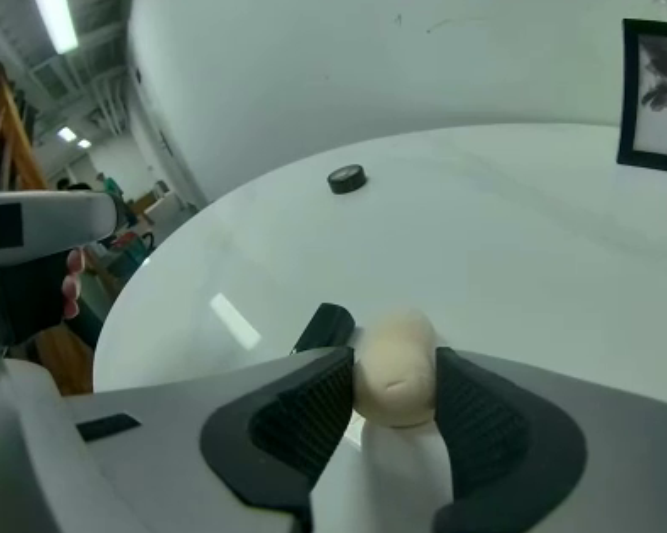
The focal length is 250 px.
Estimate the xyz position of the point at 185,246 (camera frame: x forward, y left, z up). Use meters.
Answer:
(0.406, 0.240, 0.026)

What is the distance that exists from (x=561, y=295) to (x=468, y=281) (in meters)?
0.060

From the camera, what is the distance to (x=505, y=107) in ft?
1.042

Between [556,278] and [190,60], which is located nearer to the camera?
[556,278]

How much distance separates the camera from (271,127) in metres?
0.890

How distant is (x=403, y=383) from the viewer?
0.357 feet

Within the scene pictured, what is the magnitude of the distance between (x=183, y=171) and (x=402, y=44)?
3.154 m

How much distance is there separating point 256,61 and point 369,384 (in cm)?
98.8

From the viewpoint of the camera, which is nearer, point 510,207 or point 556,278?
point 556,278

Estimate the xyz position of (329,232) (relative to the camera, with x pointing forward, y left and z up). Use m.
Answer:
(0.267, 0.005, 0.035)

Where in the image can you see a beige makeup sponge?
(396, 369)

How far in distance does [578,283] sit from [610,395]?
10.2 cm

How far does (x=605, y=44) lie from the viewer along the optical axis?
0.463 feet

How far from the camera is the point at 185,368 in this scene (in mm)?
203

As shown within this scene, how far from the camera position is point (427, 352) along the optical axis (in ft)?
0.371

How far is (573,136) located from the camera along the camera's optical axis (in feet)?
0.739

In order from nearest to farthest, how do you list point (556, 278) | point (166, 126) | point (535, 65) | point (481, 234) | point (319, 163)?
point (556, 278) → point (481, 234) → point (535, 65) → point (319, 163) → point (166, 126)

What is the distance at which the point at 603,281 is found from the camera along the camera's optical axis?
104 millimetres
